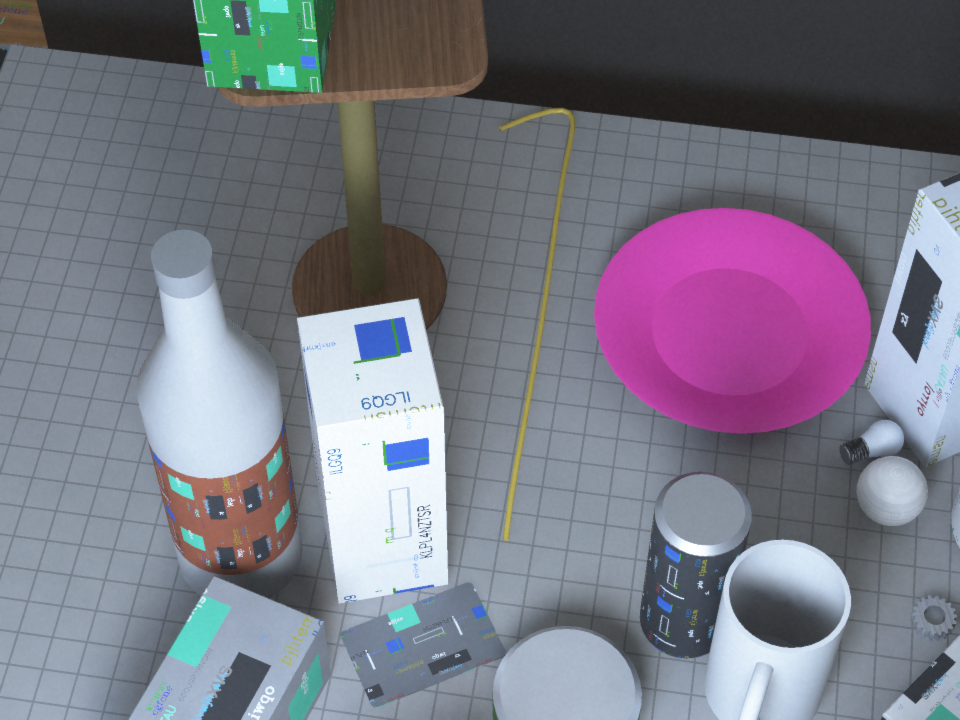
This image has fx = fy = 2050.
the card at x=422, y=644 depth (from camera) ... 122.1 centimeters
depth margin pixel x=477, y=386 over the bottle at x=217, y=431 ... 24.6 centimeters
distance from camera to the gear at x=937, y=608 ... 123.0 centimeters
